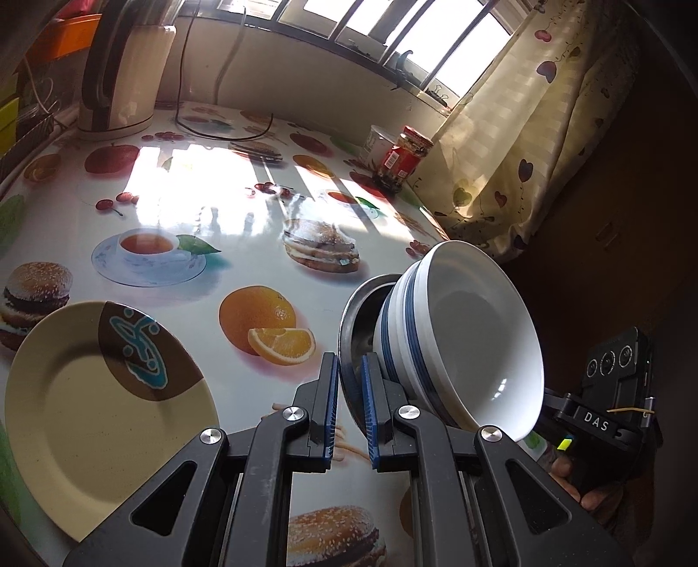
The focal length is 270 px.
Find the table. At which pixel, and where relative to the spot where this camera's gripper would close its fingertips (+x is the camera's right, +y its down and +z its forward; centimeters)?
(209,209), offset (-14.3, -12.1, 11.3)

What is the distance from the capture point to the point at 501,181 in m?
0.638

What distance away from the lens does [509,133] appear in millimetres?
471

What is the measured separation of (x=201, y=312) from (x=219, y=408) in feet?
0.242

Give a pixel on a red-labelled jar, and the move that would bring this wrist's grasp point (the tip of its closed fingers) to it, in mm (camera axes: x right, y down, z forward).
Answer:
(403, 158), offset (104, -280, 311)

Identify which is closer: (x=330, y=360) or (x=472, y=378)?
(x=330, y=360)

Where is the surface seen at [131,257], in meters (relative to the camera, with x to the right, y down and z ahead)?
(-0.179, -0.029, 0.168)

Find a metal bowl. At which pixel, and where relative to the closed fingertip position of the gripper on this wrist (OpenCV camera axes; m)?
(356, 314), offset (0.005, -0.024, 0.003)

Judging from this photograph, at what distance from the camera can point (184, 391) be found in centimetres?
11.7

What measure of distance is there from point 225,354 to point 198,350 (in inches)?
0.80

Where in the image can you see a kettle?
(117, 73)

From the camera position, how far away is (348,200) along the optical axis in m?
0.393

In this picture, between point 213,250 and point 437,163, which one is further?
point 437,163

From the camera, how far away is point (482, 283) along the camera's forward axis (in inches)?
6.00

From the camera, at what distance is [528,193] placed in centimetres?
54.6

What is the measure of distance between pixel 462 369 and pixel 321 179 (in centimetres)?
35.3

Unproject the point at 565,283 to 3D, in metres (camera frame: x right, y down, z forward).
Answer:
(0.846, -0.034, 0.781)

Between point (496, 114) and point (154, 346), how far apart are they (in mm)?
745

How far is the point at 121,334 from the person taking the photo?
112 mm

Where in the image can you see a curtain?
(523, 130)

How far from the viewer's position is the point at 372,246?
346mm

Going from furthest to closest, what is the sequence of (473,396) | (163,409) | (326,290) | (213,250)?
1. (326,290)
2. (213,250)
3. (473,396)
4. (163,409)
